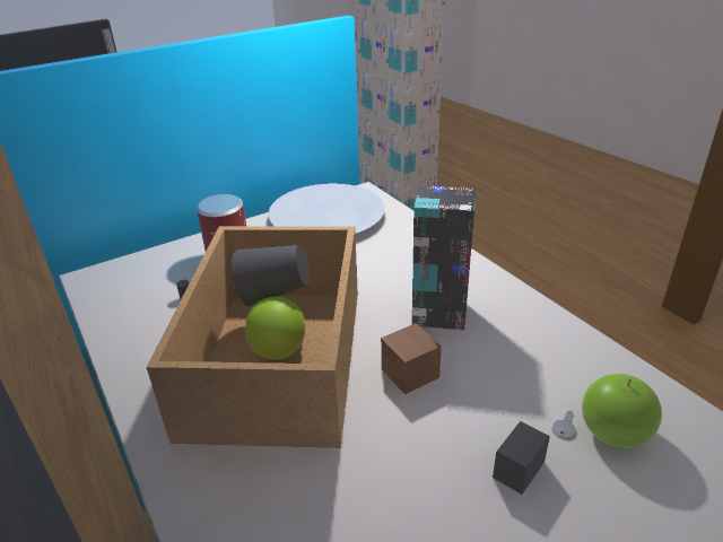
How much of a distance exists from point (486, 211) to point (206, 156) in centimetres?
172.3

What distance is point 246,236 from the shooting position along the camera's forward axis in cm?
87.7

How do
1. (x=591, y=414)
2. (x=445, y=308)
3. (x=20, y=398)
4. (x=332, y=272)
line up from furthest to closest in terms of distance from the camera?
(x=20, y=398) > (x=332, y=272) > (x=445, y=308) > (x=591, y=414)

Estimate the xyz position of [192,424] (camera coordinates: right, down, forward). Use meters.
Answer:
(-0.191, 0.173, 0.679)

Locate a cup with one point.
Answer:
(268, 272)

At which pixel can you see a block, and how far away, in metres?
(521, 456), 0.616 metres

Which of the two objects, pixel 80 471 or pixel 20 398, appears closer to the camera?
pixel 80 471

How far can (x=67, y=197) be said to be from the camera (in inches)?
39.66

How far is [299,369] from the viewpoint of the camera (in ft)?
2.042

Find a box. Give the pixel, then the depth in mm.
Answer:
[442,255], 790 mm

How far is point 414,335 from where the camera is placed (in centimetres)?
76.3

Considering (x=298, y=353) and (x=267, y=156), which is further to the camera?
(x=267, y=156)

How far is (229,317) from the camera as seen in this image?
2.919ft

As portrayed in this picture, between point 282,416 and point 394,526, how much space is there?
0.165 meters

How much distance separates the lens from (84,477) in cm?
152.3

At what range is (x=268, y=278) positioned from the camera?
784 millimetres

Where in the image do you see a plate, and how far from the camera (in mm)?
(328,207), 1169 mm

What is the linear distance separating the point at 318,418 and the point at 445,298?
264 mm

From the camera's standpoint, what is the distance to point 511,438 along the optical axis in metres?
0.636

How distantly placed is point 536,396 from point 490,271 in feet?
0.913

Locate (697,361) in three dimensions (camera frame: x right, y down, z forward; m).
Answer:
(1.005, 0.272, 1.798)
